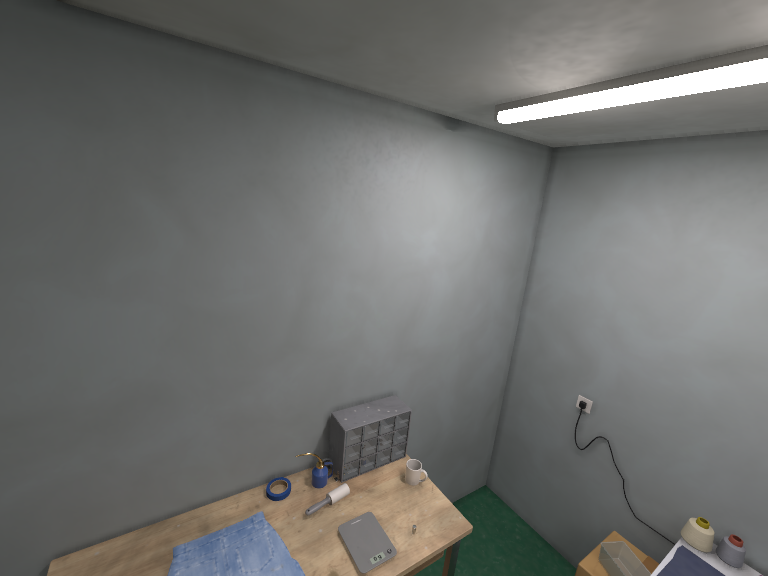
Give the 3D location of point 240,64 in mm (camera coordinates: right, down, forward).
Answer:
(-490, -762, 1163)

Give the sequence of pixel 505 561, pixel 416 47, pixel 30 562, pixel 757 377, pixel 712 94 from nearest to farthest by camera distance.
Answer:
pixel 416 47, pixel 712 94, pixel 30 562, pixel 757 377, pixel 505 561

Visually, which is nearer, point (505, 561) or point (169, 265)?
point (169, 265)

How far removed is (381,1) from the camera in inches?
30.28

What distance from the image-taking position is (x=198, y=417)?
1392 millimetres

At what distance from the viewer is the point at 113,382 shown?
1200mm

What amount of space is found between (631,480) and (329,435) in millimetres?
1696

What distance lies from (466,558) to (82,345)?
2.423 metres

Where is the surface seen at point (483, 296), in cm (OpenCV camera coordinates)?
(63.4, 5.4, 217.1)

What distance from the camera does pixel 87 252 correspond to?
107.2 cm

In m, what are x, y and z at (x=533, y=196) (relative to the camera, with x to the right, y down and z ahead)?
(0.959, -0.587, 2.185)

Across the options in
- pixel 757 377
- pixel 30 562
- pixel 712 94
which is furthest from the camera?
pixel 757 377

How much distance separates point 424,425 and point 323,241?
1.389 meters

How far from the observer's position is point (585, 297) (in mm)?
2053

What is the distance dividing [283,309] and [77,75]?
0.962 meters

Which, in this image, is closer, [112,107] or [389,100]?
[112,107]

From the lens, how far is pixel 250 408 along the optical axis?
1.505 meters

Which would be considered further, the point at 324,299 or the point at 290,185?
the point at 324,299

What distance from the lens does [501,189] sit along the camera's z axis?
201.0 cm

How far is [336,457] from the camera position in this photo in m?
1.717

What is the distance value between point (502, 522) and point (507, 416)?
2.430 feet

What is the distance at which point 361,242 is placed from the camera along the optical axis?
159.3cm

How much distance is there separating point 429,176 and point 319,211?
2.006 feet
